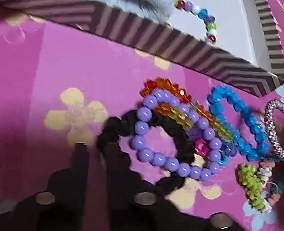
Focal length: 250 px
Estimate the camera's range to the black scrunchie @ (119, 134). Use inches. Around 6.2 in.
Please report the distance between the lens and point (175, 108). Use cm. Around 17.5 cm.
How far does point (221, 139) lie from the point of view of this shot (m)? Around 0.184 m.
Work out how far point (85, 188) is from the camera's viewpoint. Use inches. Around 3.3 in.
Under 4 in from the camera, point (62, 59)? Nope.
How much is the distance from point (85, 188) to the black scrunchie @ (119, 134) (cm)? Around 7.5 cm.
